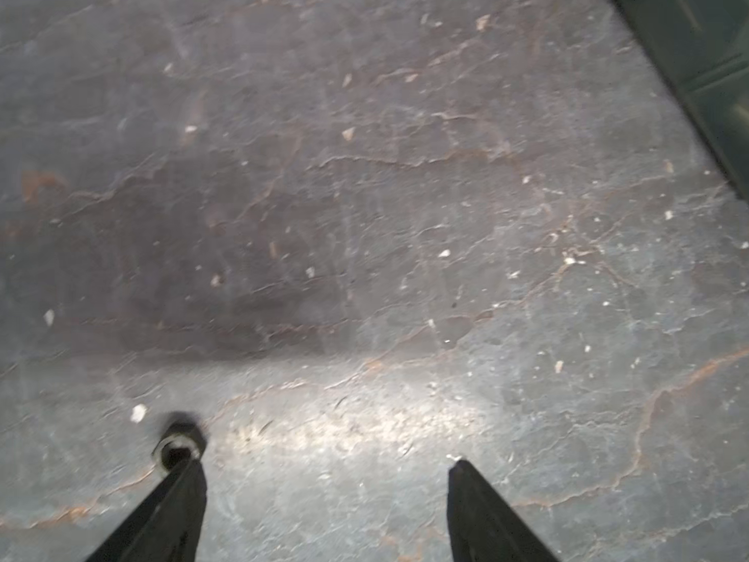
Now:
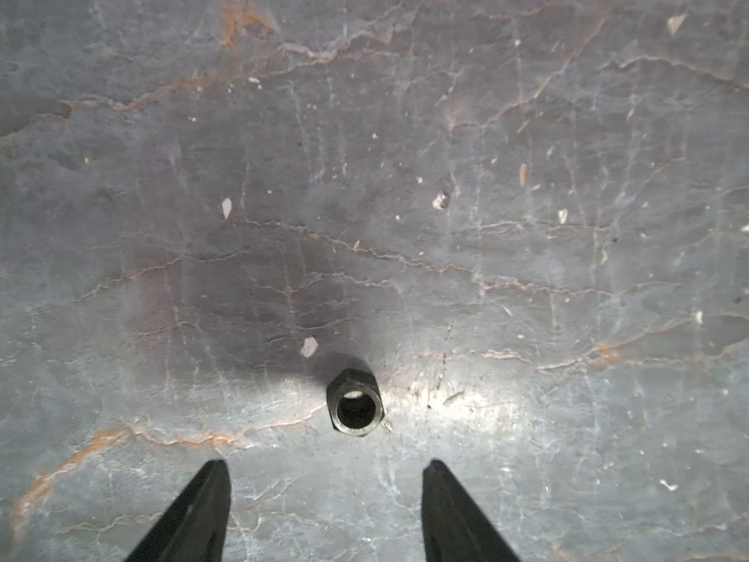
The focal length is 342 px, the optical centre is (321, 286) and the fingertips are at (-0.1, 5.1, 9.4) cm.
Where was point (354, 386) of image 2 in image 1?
[176, 439]
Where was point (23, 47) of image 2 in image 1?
out of view
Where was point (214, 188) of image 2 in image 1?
[37, 305]
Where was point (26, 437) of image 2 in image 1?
out of view
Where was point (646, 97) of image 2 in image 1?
[344, 182]
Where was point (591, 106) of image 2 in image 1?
[308, 194]
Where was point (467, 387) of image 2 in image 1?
[275, 416]
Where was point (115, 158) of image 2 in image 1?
out of view
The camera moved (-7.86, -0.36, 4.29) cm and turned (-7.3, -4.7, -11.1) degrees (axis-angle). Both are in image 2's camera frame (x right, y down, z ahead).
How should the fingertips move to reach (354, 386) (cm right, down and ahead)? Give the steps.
Same point in image 1: (176, 439)
Lens distortion: small
Corrected for the turn = (176, 439) rotated by (7.3, 4.7, 11.1) degrees = (193, 360)
Parallax in x = 193 - 354 = -161 px
Pixels from centre = 193 - 321 = -128 px
Depth = (focal length * move right - pixels from centre * move ahead) / parallax = (342 * (-7.86) - (-128) * 4.29) / (-161) = (-2688.12 - (-549.12)) / (-161) = -2139 / (-161) = 13.3 cm
Right of the camera: about 1.3 cm
Down from the camera: about 3.6 cm
From the fingertips = (right, down, depth) - fingertips = (1.3, 3.6, 13.3) - (-0.1, 5.1, 9.4) = (1.4, -1.5, 3.9) cm
Between the fingers? no
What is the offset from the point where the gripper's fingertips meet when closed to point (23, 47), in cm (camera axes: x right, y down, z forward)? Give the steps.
Same point in image 1: out of view, so can't triangulate
Depth: about 12.0 cm
Right of the camera: about -10.5 cm
Down from the camera: about -7.9 cm
From the fingertips = (right, down, depth) - fingertips = (-10.5, -7.9, 12.0) - (-0.1, 5.1, 9.4) = (-10.4, -13.0, 2.6) cm
Between the fingers? no
